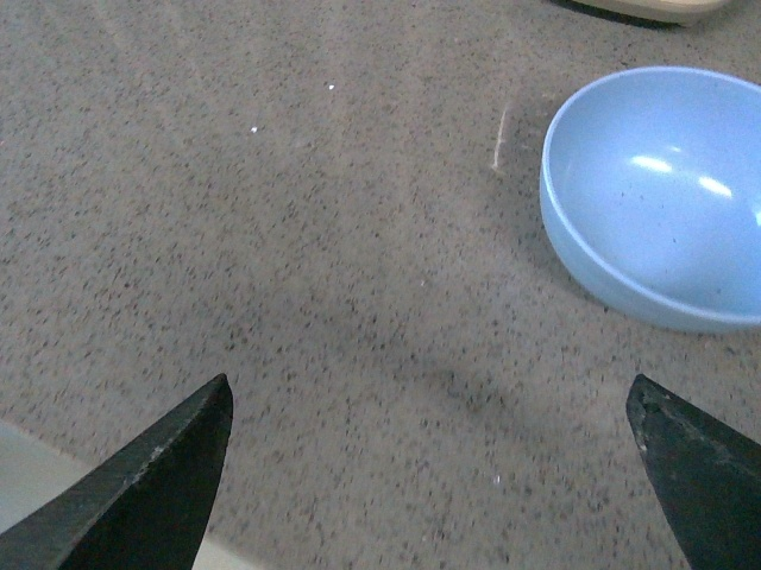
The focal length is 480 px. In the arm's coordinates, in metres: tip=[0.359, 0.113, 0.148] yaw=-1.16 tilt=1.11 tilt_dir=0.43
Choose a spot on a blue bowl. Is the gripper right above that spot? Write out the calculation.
Blue bowl: pixel (651, 181)
Where the gripper would land: (403, 494)
Gap right in the image ≈ 0.139 m
Gap up in the image ≈ 0.159 m
Image right, in the arm's axes = (cos(yaw), sin(yaw)) = (cos(-1.16), sin(-1.16)) = (0.399, -0.917)
Image up, in the arm's axes = (-sin(yaw), cos(yaw)) = (0.917, 0.399)
Move = gap right * image right + gap up * image up = 0.139 * (0.399, -0.917) + 0.159 * (0.917, 0.399) = (0.201, -0.064) m
Goal = tip + move = (0.359, 0.113) + (0.201, -0.064) = (0.560, 0.049) m
Length of the move = sqrt(0.201^2 + (-0.064)^2) = 0.211 m
Lined up (within 0.02 m)? 0.211 >= 0.02, so no
